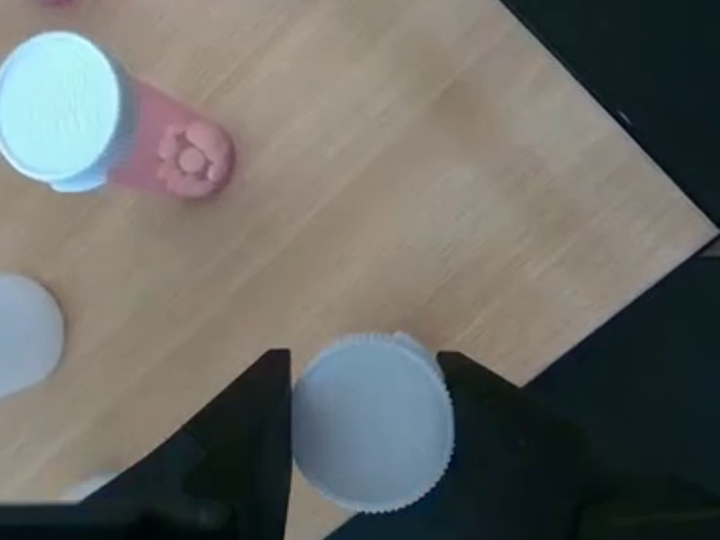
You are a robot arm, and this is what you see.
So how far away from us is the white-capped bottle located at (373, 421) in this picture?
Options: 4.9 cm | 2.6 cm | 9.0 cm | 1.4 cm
9.0 cm
